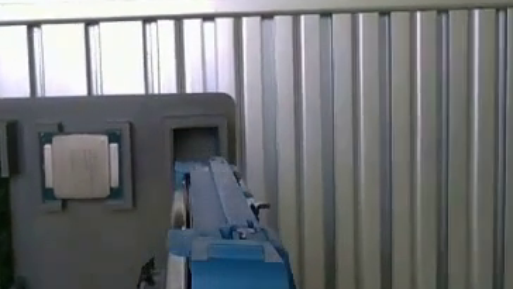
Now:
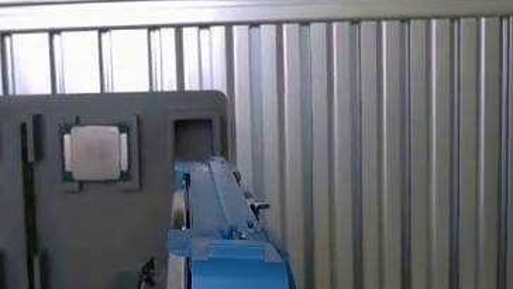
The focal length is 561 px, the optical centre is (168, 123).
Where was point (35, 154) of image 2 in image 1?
[11, 168]
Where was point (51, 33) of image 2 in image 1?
[30, 26]
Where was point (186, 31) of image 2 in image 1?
[188, 24]
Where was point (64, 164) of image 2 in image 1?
[44, 179]
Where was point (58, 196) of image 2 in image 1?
[38, 217]
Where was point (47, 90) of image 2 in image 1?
[25, 93]
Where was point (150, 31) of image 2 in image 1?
[145, 24]
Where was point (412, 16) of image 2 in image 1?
[450, 7]
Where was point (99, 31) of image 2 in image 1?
[86, 24]
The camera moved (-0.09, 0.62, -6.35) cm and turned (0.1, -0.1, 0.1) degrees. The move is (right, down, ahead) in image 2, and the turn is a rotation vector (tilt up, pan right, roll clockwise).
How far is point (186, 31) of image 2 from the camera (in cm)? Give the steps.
In image 1: (188, 24)
Lens distortion: small
Corrected for the turn = (188, 24) rotated by (-0.1, 0.1, -0.1) degrees = (189, 25)
Parallax in y = 25 - 31 = -6 px, too small to triangulate
Estimated depth: about 44.4 cm
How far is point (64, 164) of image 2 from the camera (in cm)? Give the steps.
In image 1: (44, 179)
Lens distortion: small
Corrected for the turn = (44, 179) rotated by (-0.1, 0.1, -0.1) degrees = (45, 180)
Parallax in x = 45 - 64 = -19 px
Pixels from centre = 45 - 168 = -123 px
Depth = (focal length * move right - pixels from centre * move ahead) / parallax = (561 * (-0.09) - (-123) * (-6.35)) / (-19) = (-50.49 - 781.05) / (-19) = -831.54 / (-19) = 43.8 cm
